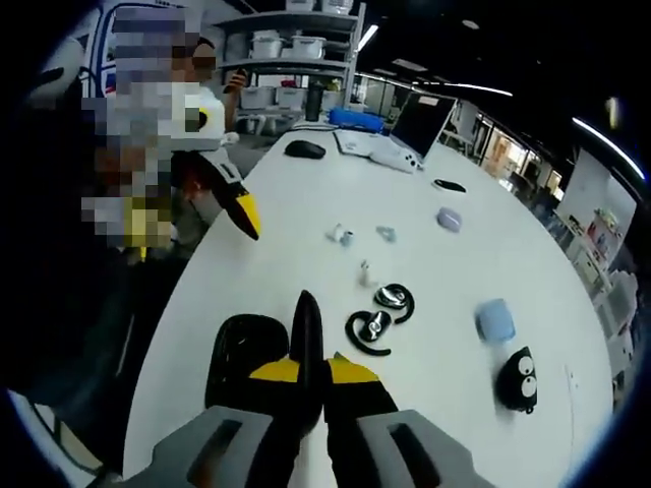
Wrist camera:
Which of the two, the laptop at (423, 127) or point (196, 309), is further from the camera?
The laptop at (423, 127) is more distant.
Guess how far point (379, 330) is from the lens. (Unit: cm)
It's 17 centimeters away.
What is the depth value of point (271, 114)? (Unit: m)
Close to 1.67 meters.
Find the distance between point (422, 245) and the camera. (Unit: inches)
The depth is 11 inches.
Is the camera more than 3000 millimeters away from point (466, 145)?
yep
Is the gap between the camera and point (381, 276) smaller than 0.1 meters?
nope
